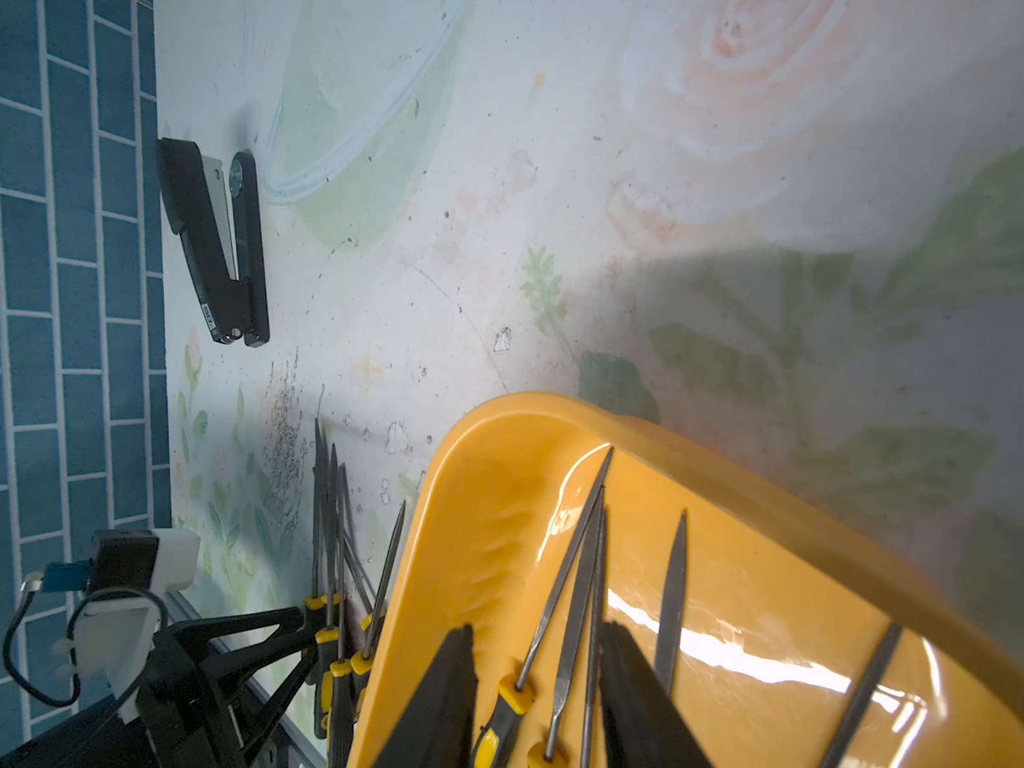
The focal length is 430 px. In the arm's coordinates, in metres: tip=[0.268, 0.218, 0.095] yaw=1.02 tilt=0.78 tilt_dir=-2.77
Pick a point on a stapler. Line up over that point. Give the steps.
Stapler: pixel (223, 254)
Spot straight below the gripper: (665, 539)
Gap right in the image ≈ -0.348 m
Gap up in the image ≈ 0.149 m
Image right, in the arm's axes = (cos(yaw), sin(yaw)) = (cos(1.02), sin(1.02)) = (0.523, 0.852)
Image up, in the arm's axes = (-sin(yaw), cos(yaw)) = (-0.852, 0.523)
Move = gap right × image right + gap up × image up = -0.348 × (0.523, 0.852) + 0.149 × (-0.852, 0.523) = (-0.309, -0.219) m
New position = tip + move = (0.268, 0.218) + (-0.309, -0.219) = (-0.041, -0.001) m
Length of the move = √((-0.309)² + (-0.219)²) = 0.379 m
Already lined up (within 0.02 m)? 0.379 ≥ 0.02, so no
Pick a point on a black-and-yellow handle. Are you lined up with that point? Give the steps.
Black-and-yellow handle: pixel (496, 742)
Spot straight below the gripper: (665, 539)
Gap right in the image ≈ -0.071 m
Gap up in the image ≈ -0.099 m
Image right, in the arm's axes = (cos(yaw), sin(yaw)) = (cos(1.02), sin(1.02)) = (0.523, 0.852)
Image up, in the arm's axes = (-sin(yaw), cos(yaw)) = (-0.852, 0.523)
Move = gap right × image right + gap up × image up = -0.071 × (0.523, 0.852) + (-0.099) × (-0.852, 0.523) = (0.047, -0.112) m
New position = tip + move = (0.268, 0.218) + (0.047, -0.112) = (0.315, 0.106) m
Length of the move = √(0.047² + (-0.112)²) = 0.121 m
Lined up (within 0.02 m)? 0.121 ≥ 0.02, so no
